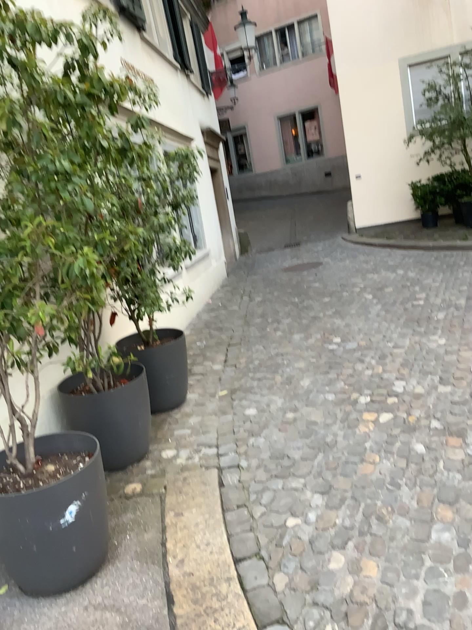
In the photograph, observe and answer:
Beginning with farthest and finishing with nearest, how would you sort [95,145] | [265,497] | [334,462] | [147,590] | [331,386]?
[331,386]
[334,462]
[265,497]
[95,145]
[147,590]

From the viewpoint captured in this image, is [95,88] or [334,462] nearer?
[95,88]

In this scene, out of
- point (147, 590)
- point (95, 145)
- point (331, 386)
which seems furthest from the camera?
point (331, 386)

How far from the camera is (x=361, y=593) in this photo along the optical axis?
2.02 m

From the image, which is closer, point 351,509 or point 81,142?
point 81,142

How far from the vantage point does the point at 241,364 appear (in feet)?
15.4

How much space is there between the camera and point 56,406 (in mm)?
3262

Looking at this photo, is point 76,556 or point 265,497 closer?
point 76,556

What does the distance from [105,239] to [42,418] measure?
4.64 feet

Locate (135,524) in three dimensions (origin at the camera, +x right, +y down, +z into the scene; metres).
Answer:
(-0.51, 1.06, 2.63)

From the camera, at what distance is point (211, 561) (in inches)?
90.6

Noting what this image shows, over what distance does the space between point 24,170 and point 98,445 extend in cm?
128

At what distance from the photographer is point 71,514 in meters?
2.14

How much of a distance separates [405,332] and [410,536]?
2679 millimetres

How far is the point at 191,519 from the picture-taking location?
8.55ft

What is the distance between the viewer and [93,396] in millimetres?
3072

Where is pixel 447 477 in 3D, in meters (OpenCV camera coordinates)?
(1.04, 0.81, 2.60)

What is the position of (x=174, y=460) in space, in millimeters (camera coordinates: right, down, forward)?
(-381, 897, 3211)

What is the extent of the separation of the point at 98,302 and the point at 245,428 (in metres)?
1.46

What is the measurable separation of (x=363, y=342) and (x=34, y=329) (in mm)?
3065

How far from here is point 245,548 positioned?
2.35m

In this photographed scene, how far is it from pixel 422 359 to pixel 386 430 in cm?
114

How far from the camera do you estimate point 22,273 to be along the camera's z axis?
231 centimetres
